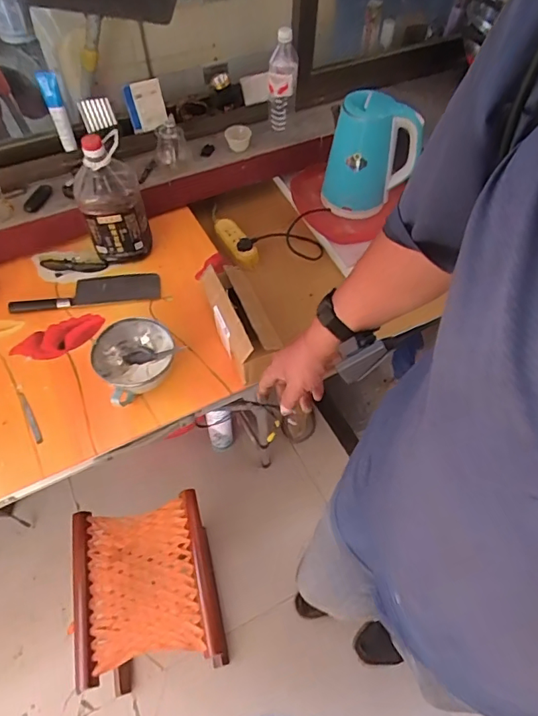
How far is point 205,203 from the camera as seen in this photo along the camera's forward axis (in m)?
1.175

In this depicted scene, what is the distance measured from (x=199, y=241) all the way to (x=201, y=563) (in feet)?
2.253

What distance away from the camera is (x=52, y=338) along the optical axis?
98.3cm

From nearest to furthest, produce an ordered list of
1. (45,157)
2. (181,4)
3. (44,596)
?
(181,4) → (45,157) → (44,596)

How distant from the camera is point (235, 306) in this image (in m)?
0.857

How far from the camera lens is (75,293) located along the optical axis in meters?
1.036

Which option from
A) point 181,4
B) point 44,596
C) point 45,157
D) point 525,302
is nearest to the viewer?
point 525,302

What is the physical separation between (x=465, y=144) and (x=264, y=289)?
773 millimetres

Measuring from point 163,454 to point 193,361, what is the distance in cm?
47.5

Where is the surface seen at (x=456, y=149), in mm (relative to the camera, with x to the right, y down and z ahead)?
(107, -119, 282)

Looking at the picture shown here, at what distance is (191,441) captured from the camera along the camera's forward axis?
132.8 centimetres

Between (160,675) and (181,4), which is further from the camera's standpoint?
(160,675)

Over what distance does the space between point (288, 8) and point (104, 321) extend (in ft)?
3.553

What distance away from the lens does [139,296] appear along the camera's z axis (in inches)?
40.84

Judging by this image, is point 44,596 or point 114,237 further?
point 44,596

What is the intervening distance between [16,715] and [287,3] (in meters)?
1.900

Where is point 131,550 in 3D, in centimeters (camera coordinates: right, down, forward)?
(-27.4, 38.3, 97.8)

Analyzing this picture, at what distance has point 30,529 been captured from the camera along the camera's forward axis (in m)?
1.276

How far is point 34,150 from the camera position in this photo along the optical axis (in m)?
1.039

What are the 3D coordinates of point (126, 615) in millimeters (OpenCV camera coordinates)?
(-262, 476, 906)

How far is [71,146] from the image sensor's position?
3.634ft

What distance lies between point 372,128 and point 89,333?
69.6 cm

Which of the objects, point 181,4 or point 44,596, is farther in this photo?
point 44,596
